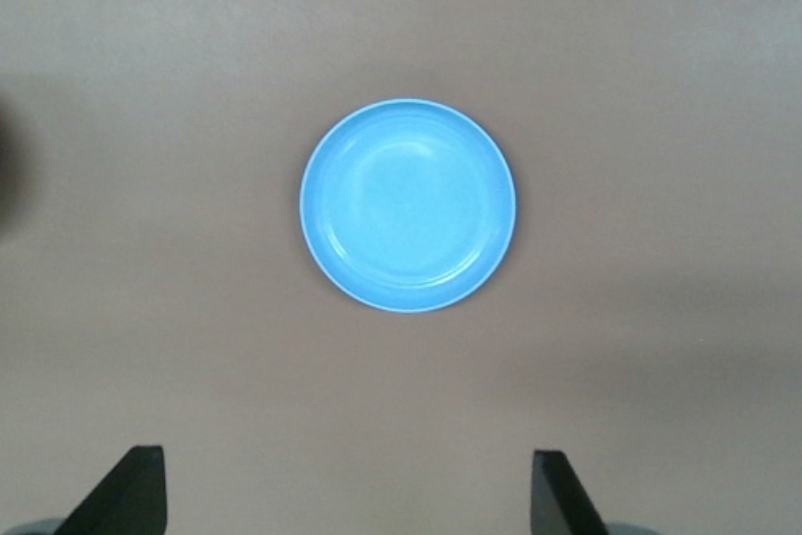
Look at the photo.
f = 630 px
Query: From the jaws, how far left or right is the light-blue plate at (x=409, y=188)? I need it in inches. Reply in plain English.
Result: For the fingers to line up with the light-blue plate, the hand should shift 1.1 in right.
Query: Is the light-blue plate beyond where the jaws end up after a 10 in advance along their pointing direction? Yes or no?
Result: Yes.
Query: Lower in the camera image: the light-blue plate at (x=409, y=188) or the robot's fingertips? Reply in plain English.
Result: The robot's fingertips are lower in the camera image.
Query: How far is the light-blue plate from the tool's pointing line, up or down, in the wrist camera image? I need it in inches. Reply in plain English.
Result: Seen from the wrist camera, the light-blue plate sits off the gripper axis vertically, at 2.1 in up.
